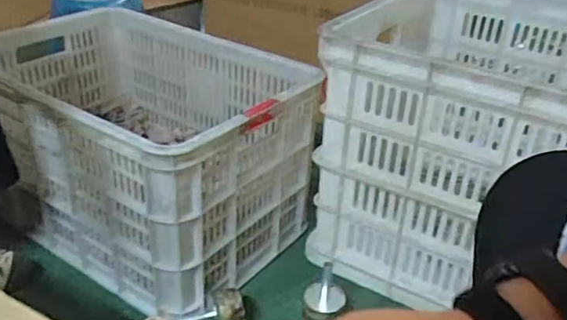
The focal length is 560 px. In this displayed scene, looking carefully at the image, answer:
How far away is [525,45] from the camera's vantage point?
41.07 inches

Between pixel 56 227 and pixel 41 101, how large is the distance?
0.25 meters

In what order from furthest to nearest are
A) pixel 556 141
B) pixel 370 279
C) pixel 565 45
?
pixel 565 45
pixel 370 279
pixel 556 141

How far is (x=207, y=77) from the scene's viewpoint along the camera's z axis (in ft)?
3.50

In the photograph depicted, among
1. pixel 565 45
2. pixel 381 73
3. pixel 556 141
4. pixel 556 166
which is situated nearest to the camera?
pixel 556 166

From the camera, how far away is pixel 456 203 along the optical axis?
77.1 centimetres

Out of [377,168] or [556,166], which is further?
[377,168]

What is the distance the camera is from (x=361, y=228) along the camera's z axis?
34.93 inches

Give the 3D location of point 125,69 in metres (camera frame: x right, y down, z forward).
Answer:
(-0.334, -0.191, 1.198)

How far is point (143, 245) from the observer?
31.16 inches

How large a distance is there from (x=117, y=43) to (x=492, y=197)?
0.91 meters

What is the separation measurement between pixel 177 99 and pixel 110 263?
0.40 metres

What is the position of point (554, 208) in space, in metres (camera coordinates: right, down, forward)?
(0.214, 0.038, 0.442)

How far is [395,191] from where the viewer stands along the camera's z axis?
0.81 meters

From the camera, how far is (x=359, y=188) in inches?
33.33

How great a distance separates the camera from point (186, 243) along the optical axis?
0.77 meters

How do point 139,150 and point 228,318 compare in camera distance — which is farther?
point 228,318

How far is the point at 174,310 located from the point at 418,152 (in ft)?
1.36

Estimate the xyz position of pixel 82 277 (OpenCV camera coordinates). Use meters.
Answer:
(-0.333, 0.194, 0.930)

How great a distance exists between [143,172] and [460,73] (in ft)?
1.35

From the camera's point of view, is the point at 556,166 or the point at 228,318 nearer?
the point at 556,166

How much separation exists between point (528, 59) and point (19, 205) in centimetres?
94.8

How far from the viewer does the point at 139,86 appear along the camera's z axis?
1.21 m
